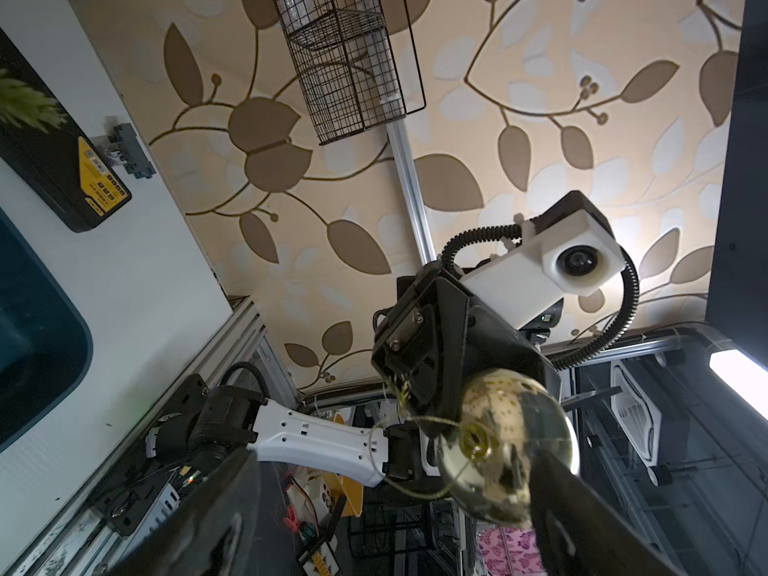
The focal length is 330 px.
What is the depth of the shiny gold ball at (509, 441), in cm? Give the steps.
True size ≈ 5.6 cm
Edge pixels: (454, 498), (552, 397)
Apparent size = √((552 − 454)² + (498 − 397)²) = 141 px
Depth = focal length × true size ÷ apparent size = 330 × 5.6 ÷ 141 = 13.1 cm
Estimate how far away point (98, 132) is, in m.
0.467
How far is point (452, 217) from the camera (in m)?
0.632
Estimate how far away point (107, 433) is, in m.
0.402
